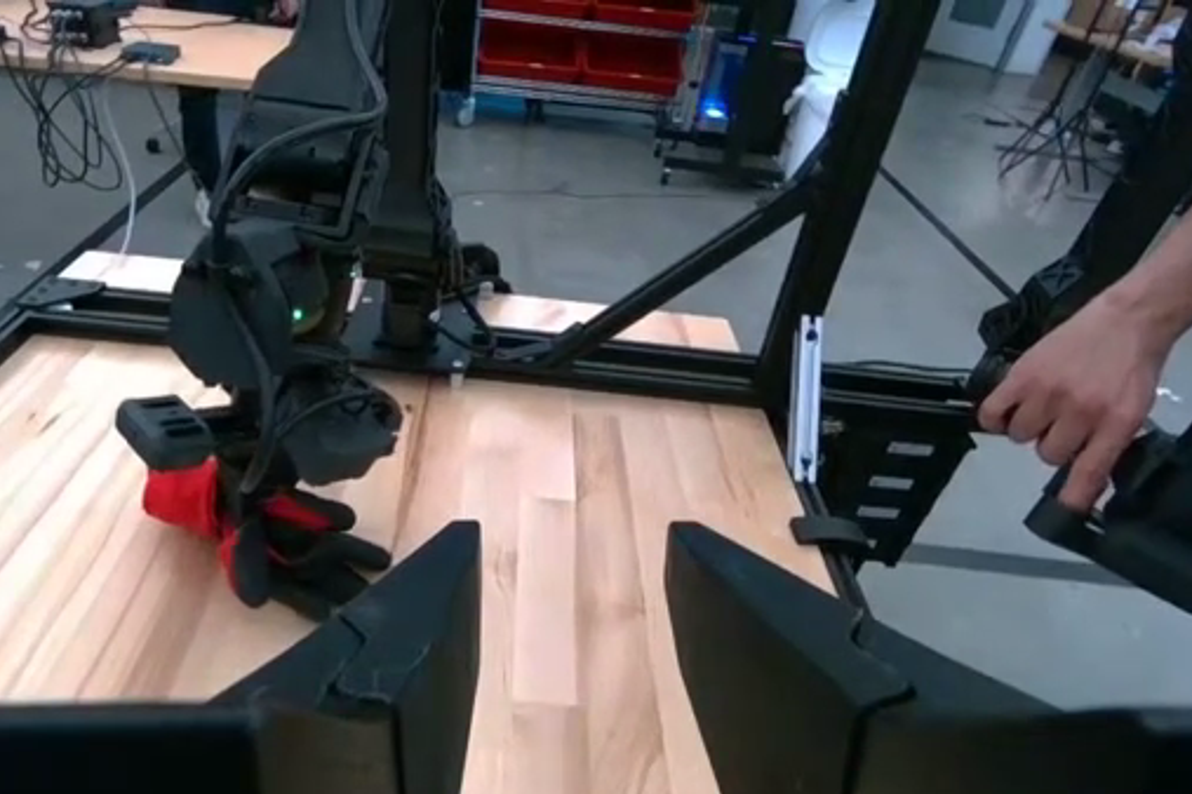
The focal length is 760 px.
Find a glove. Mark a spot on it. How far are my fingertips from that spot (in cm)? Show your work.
Where the fingertips would meet: pixel (579, 563), depth ≈ 11.0 cm
Glove: pixel (292, 555), depth ≈ 49.4 cm
Forward = object depth - fingertip depth = 49.4 - 11.0 = 38.4 cm
Right of the fingertips ≈ -15.1 cm
Down from the fingertips ≈ 6.3 cm
Total distance = sqrt(forward^2 + right^2 + down^2) = sqrt(38.4^2 + (-15.1)^2 + 6.3^2) = 41.7 cm
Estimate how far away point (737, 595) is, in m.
0.079
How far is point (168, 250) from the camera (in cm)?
275.0
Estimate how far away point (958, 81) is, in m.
5.497
